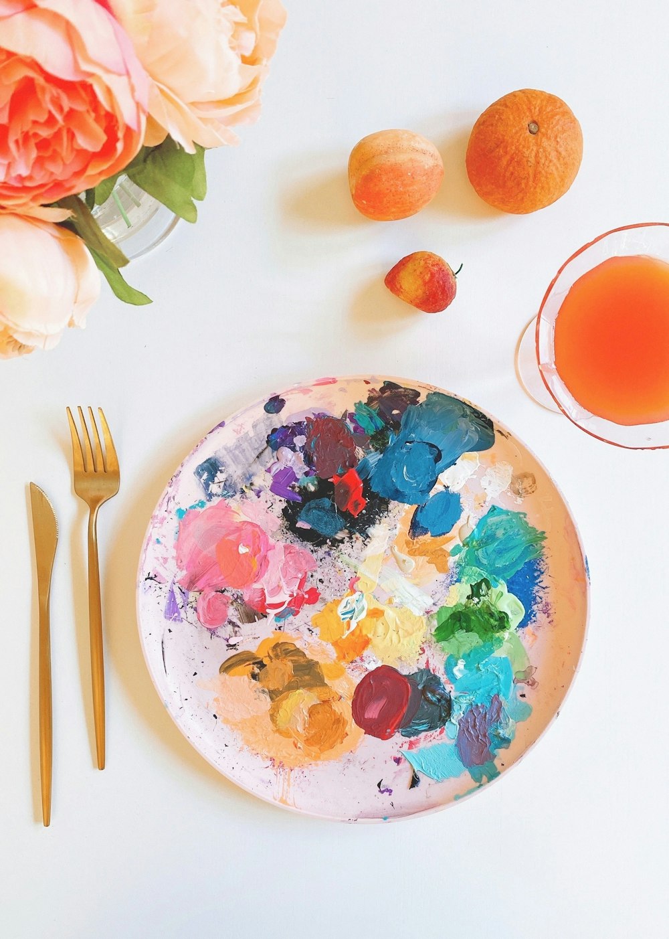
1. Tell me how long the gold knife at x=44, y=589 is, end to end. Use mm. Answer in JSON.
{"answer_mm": 197}
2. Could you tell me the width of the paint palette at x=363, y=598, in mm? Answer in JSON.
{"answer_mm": 253}
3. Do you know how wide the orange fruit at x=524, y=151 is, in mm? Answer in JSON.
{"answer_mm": 70}
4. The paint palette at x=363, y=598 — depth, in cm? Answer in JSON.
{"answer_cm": 51.1}
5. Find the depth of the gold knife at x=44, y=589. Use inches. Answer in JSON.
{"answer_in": 20.0}
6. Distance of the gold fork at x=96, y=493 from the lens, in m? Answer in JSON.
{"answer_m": 0.509}
